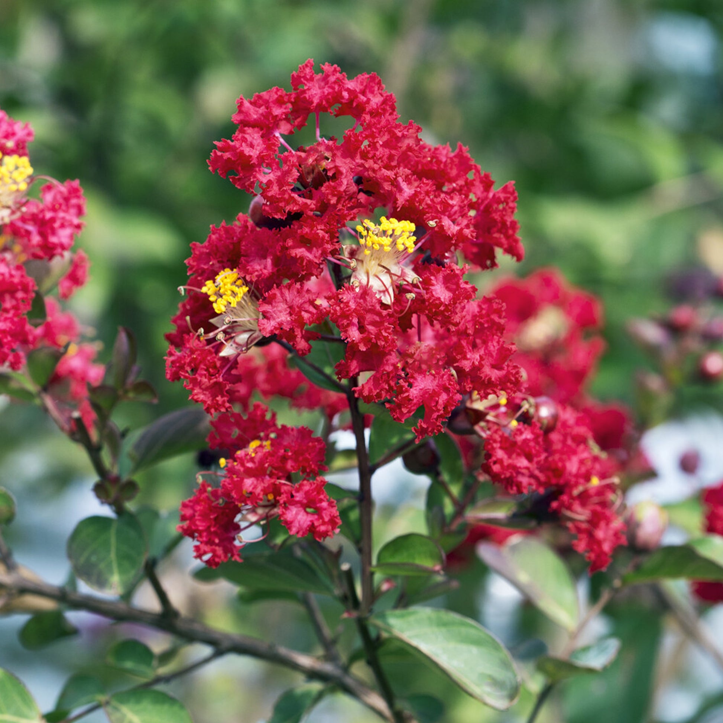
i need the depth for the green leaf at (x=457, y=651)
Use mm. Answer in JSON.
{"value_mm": 282}
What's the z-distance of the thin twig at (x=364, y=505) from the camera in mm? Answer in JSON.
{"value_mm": 280}
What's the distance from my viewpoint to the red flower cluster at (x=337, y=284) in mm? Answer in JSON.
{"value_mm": 269}
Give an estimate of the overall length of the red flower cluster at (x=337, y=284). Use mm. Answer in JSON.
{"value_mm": 95}
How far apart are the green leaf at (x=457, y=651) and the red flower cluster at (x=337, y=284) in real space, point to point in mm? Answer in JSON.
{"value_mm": 81}
